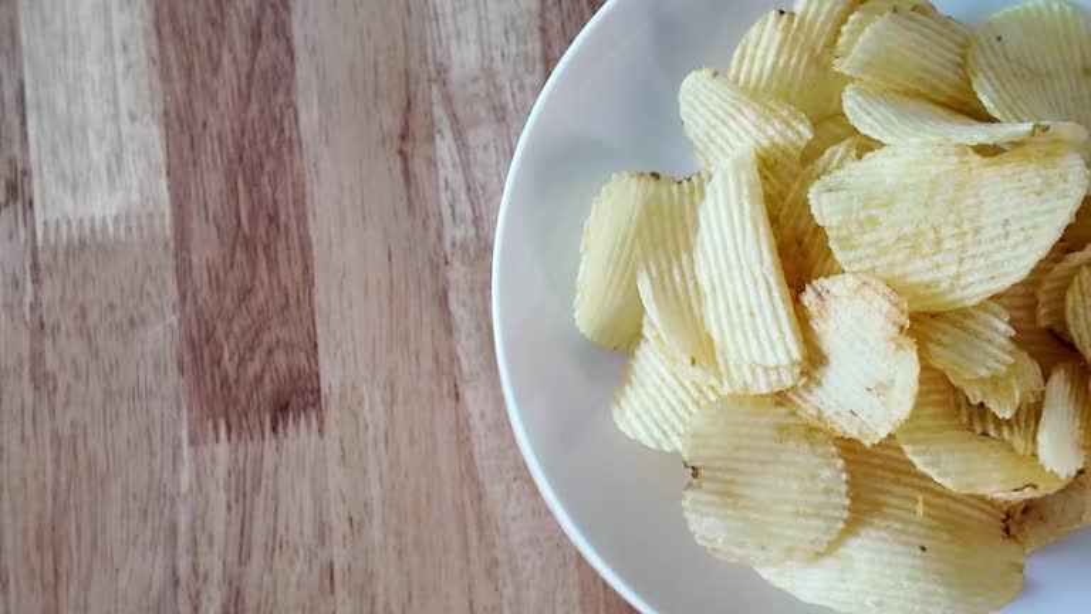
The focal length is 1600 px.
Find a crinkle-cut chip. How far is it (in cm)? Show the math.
Pixel: (949, 218)
Edge pixels: (827, 229), (1080, 201)
Apparent span = √((1080 − 827)² + (229 − 201)²) = 255 px
Real span ≈ 5.7 cm
Distance from the camera = focal length × real span / apparent span = 1600 × 5.7 / 255 = 35.8 cm
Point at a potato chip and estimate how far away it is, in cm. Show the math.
Pixel: (745, 284)
Edge pixels: (725, 159), (764, 392)
Apparent span = √((764 − 725)² + (392 − 159)²) = 236 px
Real span ≈ 5.4 cm
Distance from the camera = focal length × real span / apparent span = 1600 × 5.4 / 236 = 36.6 cm
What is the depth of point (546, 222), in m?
0.397
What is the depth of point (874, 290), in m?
0.357
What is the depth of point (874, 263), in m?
0.360
